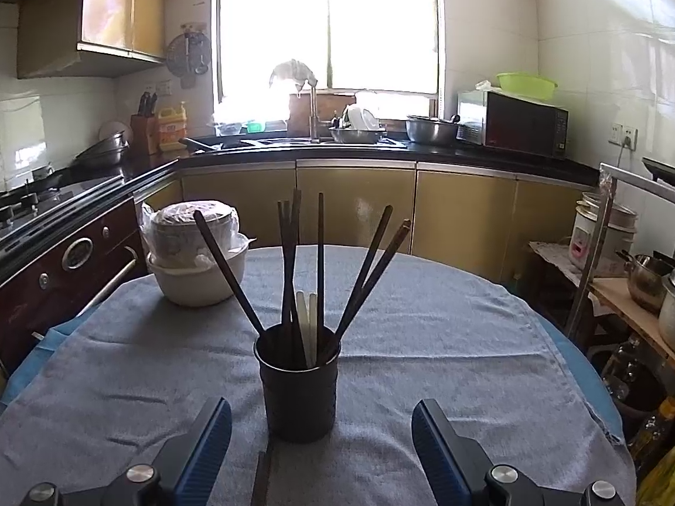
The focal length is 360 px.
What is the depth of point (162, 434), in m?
0.355
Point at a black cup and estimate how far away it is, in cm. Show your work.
Position in the image: (297, 397)
Edge pixels: (261, 381), (336, 387)
Span in pixels = sqrt((336 - 261)^2 + (387 - 381)^2) = 75 px
Actual span: about 7.0 cm
Depth = focal length * actual span / span in pixels = 360 * 7.0 / 75 = 33.6 cm
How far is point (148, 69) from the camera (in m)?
1.387
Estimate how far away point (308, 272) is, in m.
0.695
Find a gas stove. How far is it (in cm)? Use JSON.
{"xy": [47, 189], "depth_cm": 72.6}
